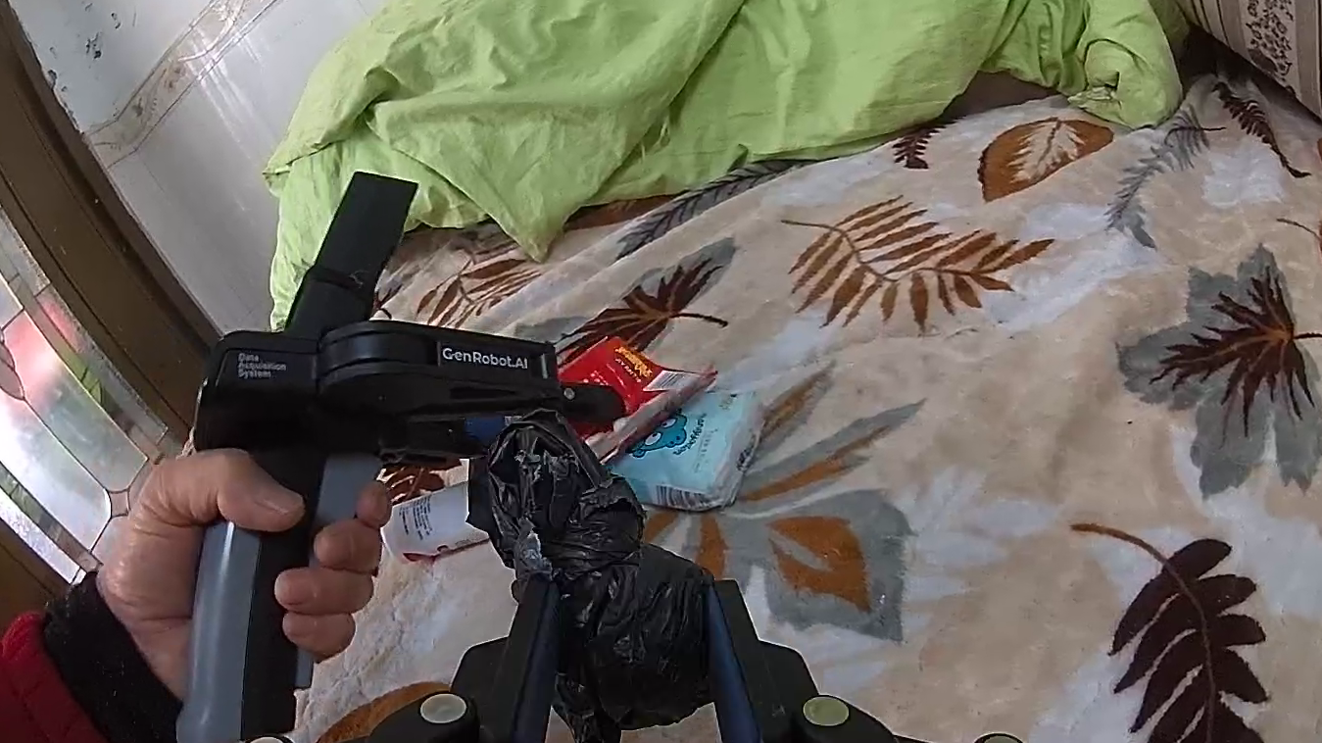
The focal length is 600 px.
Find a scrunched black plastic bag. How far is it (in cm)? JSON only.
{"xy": [558, 518], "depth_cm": 12.3}
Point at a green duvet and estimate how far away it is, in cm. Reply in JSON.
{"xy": [677, 18], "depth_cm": 43.0}
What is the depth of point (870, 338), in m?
0.270
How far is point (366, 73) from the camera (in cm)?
46.9
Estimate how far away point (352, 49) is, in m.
0.519
